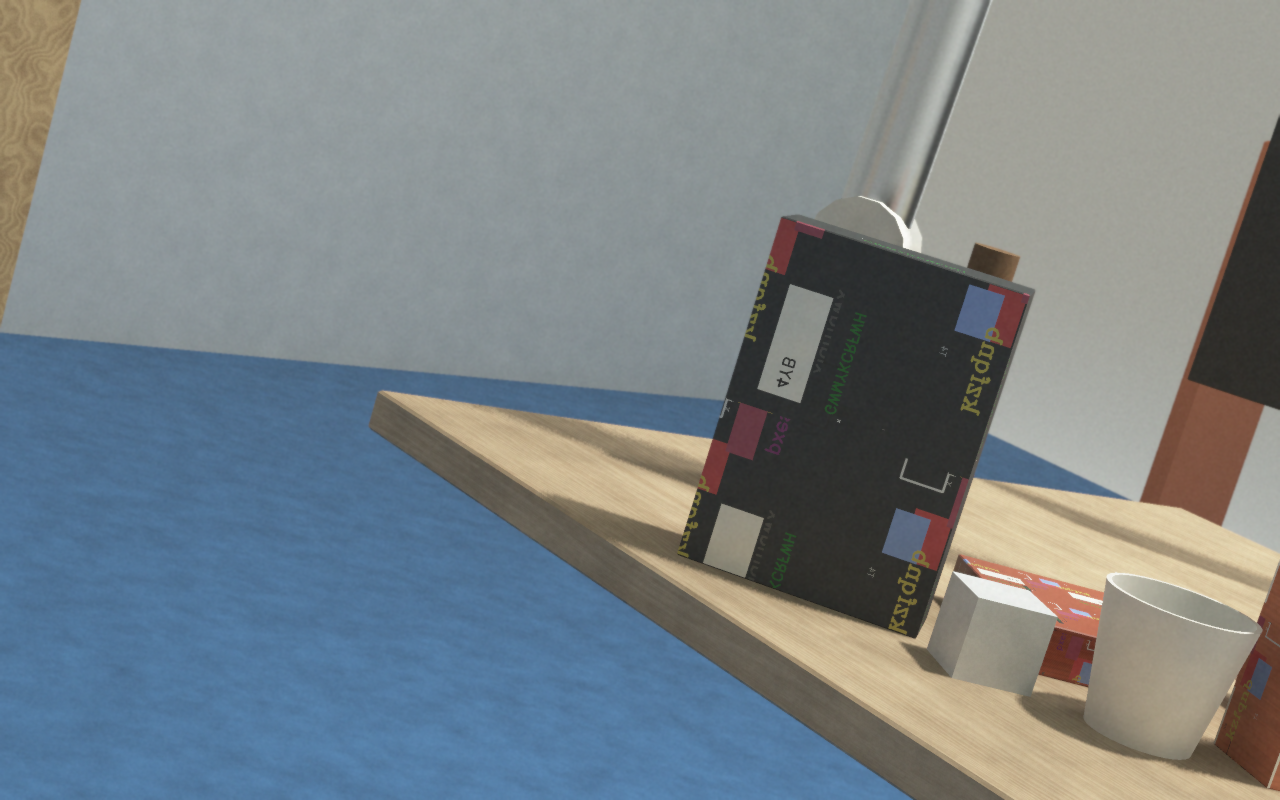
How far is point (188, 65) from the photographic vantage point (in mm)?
4657

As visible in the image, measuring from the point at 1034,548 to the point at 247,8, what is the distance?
338.4 centimetres

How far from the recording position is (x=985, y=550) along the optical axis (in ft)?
5.342

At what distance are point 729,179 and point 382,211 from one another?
4.136 feet

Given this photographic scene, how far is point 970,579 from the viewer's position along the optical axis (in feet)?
4.164

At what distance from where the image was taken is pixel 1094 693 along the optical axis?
1221 mm

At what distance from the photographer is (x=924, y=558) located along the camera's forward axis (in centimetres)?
129.4

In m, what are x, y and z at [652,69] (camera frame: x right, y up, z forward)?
(0.033, 0.873, 5.713)

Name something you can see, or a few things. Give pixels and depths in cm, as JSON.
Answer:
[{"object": "block", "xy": [991, 634], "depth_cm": 123.5}, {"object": "cup", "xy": [1163, 664], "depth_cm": 118.7}]

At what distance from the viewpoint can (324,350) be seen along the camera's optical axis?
521.0 cm

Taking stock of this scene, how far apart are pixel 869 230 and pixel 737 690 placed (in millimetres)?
2192

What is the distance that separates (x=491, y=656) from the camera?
338.9 cm

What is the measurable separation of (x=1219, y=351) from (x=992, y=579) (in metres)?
0.504

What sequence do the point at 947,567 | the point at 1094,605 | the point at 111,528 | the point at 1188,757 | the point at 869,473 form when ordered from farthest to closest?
the point at 111,528 → the point at 947,567 → the point at 1094,605 → the point at 869,473 → the point at 1188,757

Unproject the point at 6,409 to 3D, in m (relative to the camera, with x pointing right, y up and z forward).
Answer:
(-1.161, -0.017, 3.963)

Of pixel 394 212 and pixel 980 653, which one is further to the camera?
pixel 394 212

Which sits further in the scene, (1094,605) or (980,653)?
(1094,605)

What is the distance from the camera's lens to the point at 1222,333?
178.1 centimetres
